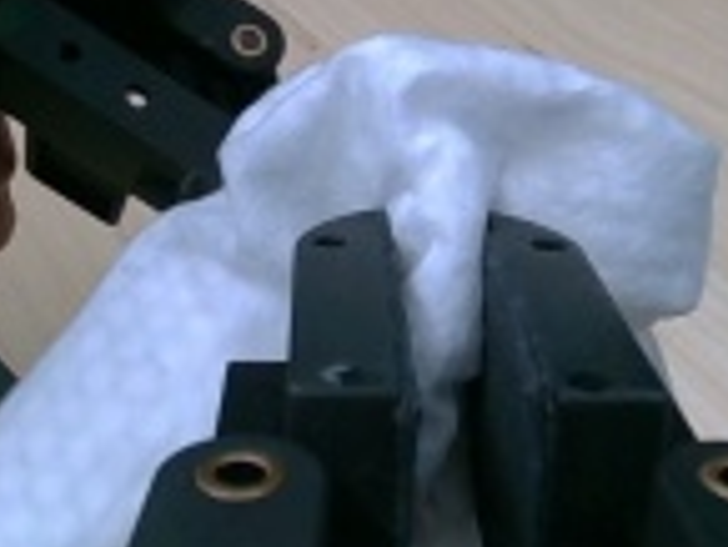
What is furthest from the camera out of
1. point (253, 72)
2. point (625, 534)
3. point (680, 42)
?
point (680, 42)

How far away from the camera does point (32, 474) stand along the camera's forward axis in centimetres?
8.7

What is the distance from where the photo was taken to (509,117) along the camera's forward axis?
94 mm

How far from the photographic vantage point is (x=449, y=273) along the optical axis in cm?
9.2

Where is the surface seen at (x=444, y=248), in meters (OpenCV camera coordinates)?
(0.007, -0.002, 0.092)

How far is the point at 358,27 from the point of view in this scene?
401 mm

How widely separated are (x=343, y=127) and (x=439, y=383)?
0.074 feet

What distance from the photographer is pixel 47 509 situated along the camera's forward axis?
86 millimetres

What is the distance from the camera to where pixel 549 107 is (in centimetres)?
9.5

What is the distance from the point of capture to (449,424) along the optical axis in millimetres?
92

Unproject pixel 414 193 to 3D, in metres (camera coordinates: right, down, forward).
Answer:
(0.004, -0.007, 0.093)

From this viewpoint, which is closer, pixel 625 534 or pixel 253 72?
pixel 625 534

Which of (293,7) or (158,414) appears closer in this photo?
(158,414)

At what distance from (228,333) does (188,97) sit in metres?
0.059

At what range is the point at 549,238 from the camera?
0.309 ft

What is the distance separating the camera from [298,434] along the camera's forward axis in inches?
2.81

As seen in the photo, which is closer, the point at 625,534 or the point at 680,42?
the point at 625,534

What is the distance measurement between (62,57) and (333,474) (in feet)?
0.286

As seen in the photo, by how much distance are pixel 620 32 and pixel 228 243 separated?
31.3 centimetres

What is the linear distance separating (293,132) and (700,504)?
45 millimetres

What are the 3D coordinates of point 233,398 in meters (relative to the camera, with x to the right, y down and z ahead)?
(-0.010, 0.009, 0.082)

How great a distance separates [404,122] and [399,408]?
29 millimetres

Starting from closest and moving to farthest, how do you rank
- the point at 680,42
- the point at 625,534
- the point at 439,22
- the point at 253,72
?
the point at 625,534, the point at 253,72, the point at 680,42, the point at 439,22
